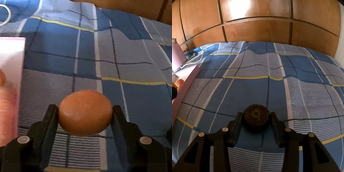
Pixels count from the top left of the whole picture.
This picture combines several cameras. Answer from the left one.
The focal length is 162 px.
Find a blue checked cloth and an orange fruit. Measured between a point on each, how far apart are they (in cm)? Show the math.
Blue checked cloth: at (151, 67), depth ≈ 30.9 cm
Orange fruit: at (86, 112), depth ≈ 10.1 cm
Difference across the image ≈ 13.9 cm
Depth difference = 30.9 - 10.1 = 20.8 cm
Distance = sqrt(difference across the image^2 + depth difference^2) = sqrt(13.9^2 + 20.8^2) = 25.0 cm
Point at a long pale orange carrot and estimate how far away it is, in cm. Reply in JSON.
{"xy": [6, 117], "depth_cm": 15.6}
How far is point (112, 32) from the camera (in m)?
0.36
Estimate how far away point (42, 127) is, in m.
0.09
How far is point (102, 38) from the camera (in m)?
0.36
